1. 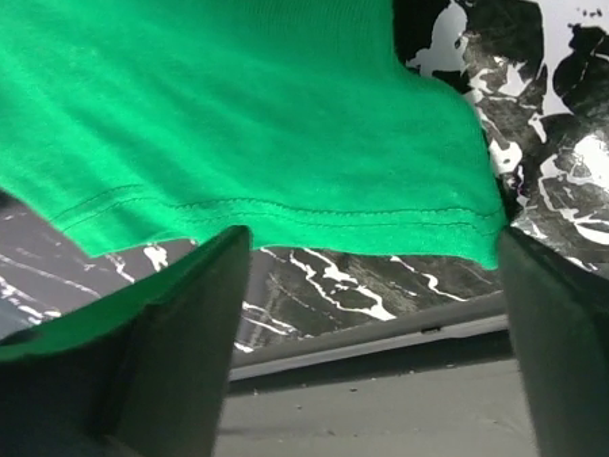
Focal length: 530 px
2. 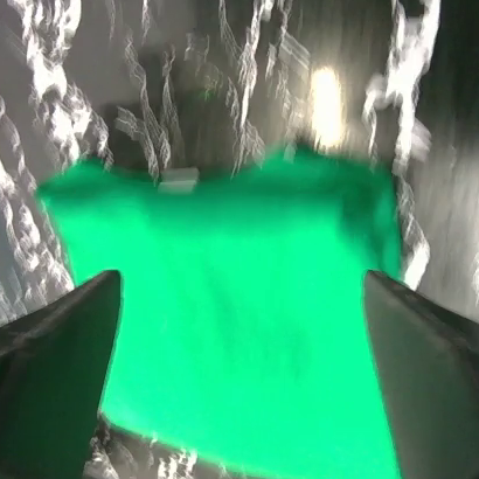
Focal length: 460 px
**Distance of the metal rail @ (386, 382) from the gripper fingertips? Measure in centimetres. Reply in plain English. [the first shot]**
Straight-line range from the fingertips to the metal rail @ (386, 382): 14.5 cm.

